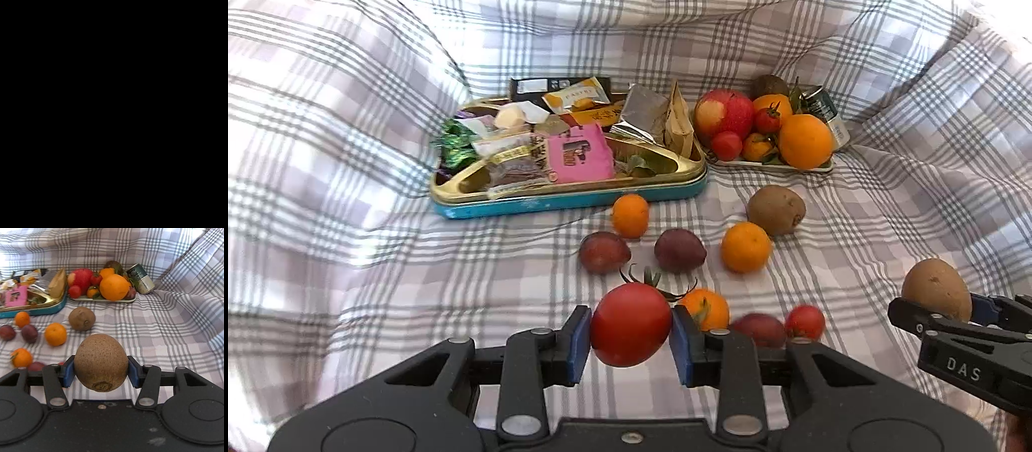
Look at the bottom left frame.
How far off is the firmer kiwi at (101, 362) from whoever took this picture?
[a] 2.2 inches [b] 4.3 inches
[b]
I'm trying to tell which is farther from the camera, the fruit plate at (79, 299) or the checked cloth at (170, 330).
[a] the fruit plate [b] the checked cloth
[a]
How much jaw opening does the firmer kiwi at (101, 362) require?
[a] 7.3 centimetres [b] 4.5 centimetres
[b]
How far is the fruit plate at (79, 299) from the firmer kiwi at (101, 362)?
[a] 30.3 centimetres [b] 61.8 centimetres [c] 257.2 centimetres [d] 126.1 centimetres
[a]
